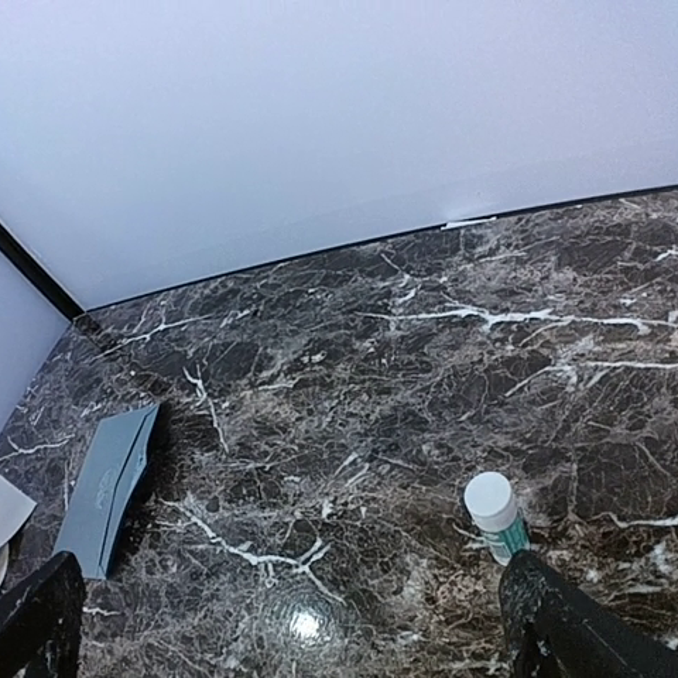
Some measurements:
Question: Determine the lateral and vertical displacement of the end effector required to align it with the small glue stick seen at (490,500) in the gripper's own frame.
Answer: Shift 93mm to the right and 69mm down.

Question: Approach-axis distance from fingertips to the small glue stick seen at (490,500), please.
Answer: Estimated 91mm.

